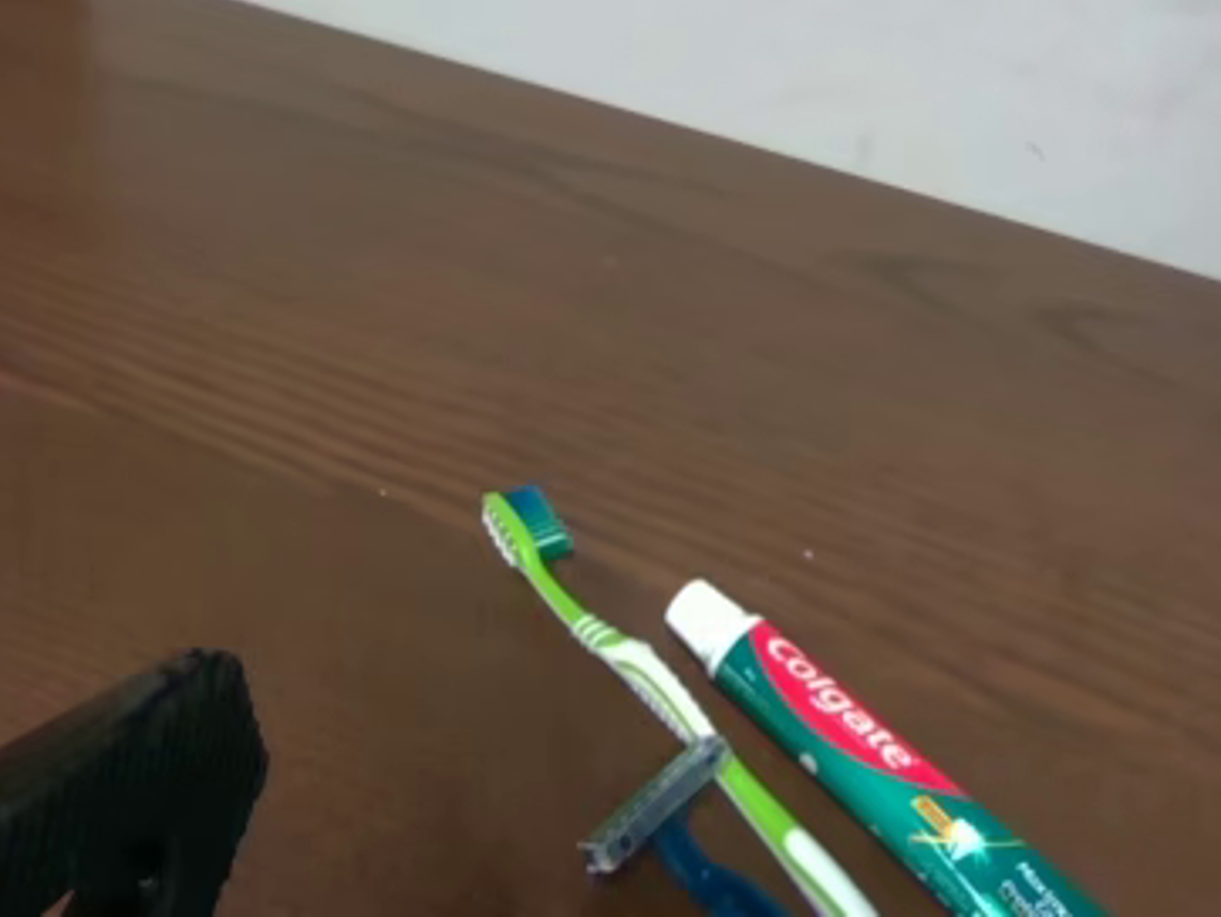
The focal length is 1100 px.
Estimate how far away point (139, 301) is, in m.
0.400
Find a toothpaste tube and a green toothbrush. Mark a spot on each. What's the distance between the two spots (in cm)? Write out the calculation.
Toothpaste tube: pixel (919, 797), depth: about 26.7 cm
Green toothbrush: pixel (521, 517), depth: about 33.0 cm
Offset across the image: about 12.4 cm
Depth offset = 33.0 - 26.7 = 6.3 cm
Distance = sqrt(offset across the image^2 + depth offset^2) = sqrt(12.4^2 + 6.3^2) = 13.9 cm
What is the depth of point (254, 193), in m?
0.480
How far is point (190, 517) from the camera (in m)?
0.320
